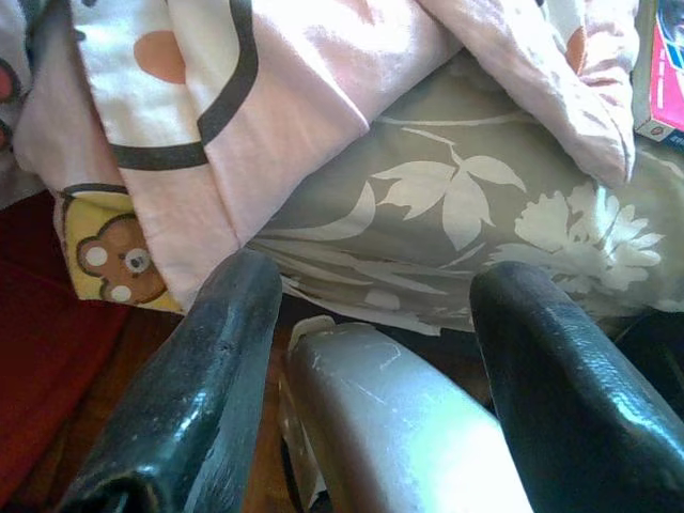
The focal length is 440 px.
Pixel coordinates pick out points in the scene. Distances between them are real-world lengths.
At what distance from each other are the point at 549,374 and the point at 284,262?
287mm

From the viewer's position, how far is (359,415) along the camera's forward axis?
17.3 cm

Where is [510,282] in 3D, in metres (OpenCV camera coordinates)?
(0.034, 0.005, 0.088)

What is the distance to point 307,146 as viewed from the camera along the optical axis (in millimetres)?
214

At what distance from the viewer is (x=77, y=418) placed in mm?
550

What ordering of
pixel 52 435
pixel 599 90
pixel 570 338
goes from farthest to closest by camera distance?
1. pixel 52 435
2. pixel 599 90
3. pixel 570 338

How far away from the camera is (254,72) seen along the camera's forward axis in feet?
0.663

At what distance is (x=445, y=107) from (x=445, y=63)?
0.083 feet

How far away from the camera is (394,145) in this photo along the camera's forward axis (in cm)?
25.7

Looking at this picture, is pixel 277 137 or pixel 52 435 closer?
pixel 277 137

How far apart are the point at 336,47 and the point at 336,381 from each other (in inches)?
6.15

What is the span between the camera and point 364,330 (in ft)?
0.826

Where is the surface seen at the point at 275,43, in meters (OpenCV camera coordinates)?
(-0.031, -0.097, 0.197)

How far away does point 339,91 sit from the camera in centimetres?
20.5

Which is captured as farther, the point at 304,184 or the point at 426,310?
the point at 426,310

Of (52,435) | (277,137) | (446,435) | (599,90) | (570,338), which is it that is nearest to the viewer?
(570,338)

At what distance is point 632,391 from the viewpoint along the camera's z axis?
0.189 feet

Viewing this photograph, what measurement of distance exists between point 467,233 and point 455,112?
74mm

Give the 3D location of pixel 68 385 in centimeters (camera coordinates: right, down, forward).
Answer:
(-33.0, 15.6, 52.1)

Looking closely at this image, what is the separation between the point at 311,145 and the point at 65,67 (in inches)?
4.86

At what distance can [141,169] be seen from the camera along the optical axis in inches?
8.20

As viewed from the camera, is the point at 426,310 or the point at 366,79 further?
the point at 426,310

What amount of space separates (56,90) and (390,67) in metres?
0.164
